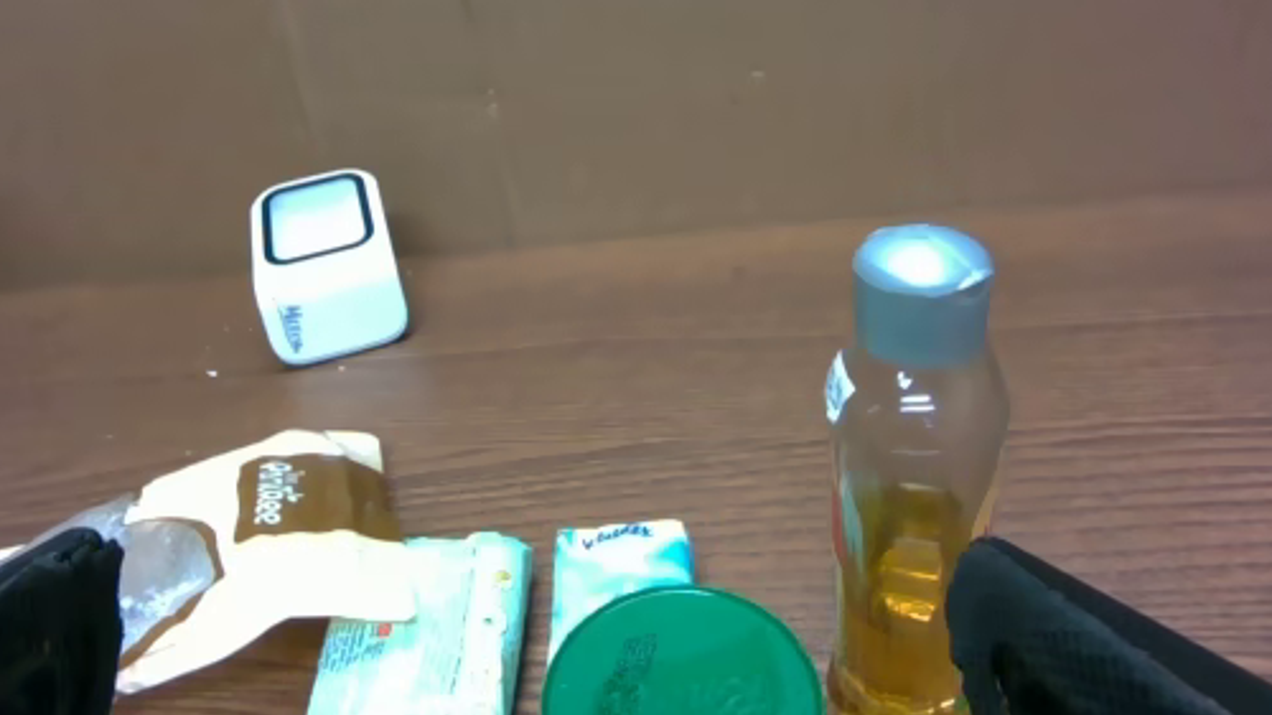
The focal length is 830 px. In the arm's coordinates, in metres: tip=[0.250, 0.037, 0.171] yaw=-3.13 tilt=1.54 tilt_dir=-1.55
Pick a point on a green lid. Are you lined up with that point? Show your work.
Green lid: pixel (677, 662)
Where the gripper would land if it went straight down: below the image
Error right in the image ≈ 0.013 m
Error up in the image ≈ 0.066 m
Image right, in the arm's axes = (cos(yaw), sin(yaw)) = (cos(-3.13), sin(-3.13)) = (-1.000, -0.012)
Image up, in the arm's axes = (-sin(yaw), cos(yaw)) = (0.012, -1.000)
Move = error right × image right + error up × image up = 0.013 × (-1.000, -0.012) + 0.066 × (0.012, -1.000) = (-0.012, -0.066) m
Goal = tip + move = (0.250, 0.037) + (-0.012, -0.066) = (0.238, -0.029) m
Length of the move = √((-0.012)² + (-0.066)²) = 0.067 m
Lined up (within 0.02 m)? 0.067 ≥ 0.02, so no
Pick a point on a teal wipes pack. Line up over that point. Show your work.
Teal wipes pack: pixel (627, 558)
Where the gripper would land if it went straight down: below the image
Error right in the image ≈ 0.000 m
Error up in the image ≈ 0.155 m
Image right, in the arm's axes = (cos(yaw), sin(yaw)) = (cos(-3.13), sin(-3.13)) = (-1.000, -0.012)
Image up, in the arm's axes = (-sin(yaw), cos(yaw)) = (0.012, -1.000)
Move = error right × image right + error up × image up = 0.000 × (-1.000, -0.012) + 0.155 × (0.012, -1.000) = (0.002, -0.155) m
Goal = tip + move = (0.250, 0.037) + (0.002, -0.155) = (0.252, -0.118) m
Length of the move = √(0.002² + (-0.155)²) = 0.155 m
Lined up before the move (within 0.02 m)? 0.155 ≥ 0.02, so no
